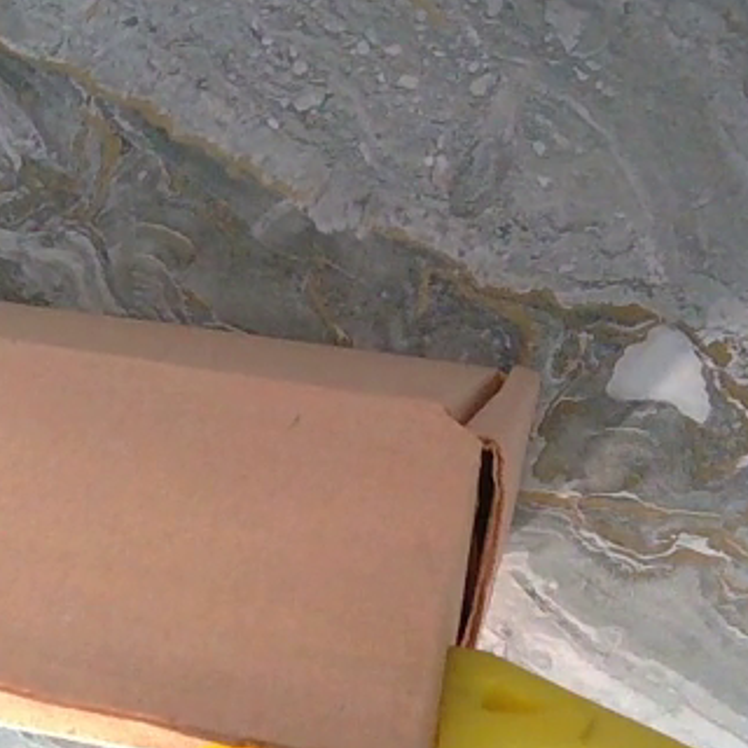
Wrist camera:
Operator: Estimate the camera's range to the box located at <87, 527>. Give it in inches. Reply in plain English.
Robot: The box located at <87, 527> has a depth from the camera of 3.3 inches.
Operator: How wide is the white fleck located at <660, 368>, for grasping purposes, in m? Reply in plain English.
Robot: The width of the white fleck located at <660, 368> is 0.017 metres.
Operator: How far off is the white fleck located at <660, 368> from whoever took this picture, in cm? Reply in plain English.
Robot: From the viewpoint of this photo, the white fleck located at <660, 368> is 19.2 centimetres away.
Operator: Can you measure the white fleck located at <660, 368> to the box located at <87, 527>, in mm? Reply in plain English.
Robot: The white fleck located at <660, 368> and the box located at <87, 527> are 135 millimetres apart.
